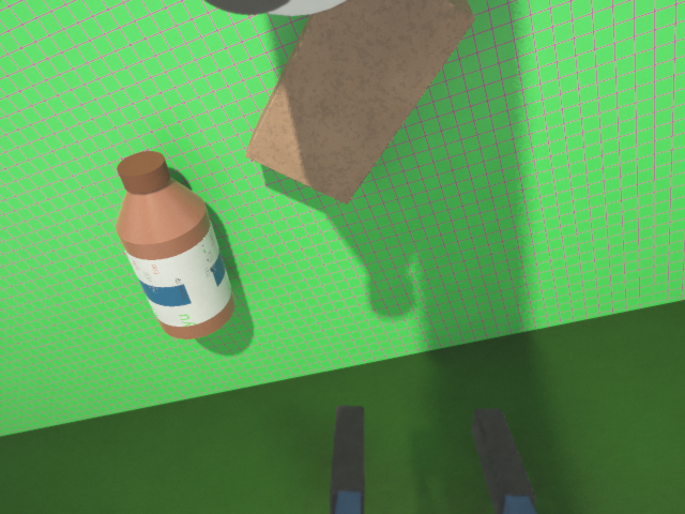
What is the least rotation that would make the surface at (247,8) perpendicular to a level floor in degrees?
90 deg
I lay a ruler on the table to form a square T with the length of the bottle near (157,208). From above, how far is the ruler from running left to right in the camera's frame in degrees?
7 deg
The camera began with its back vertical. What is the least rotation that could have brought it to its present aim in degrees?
48 deg
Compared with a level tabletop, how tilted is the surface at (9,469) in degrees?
90 deg
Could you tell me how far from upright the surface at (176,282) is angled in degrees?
74 deg
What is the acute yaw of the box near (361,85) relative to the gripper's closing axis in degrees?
60 deg
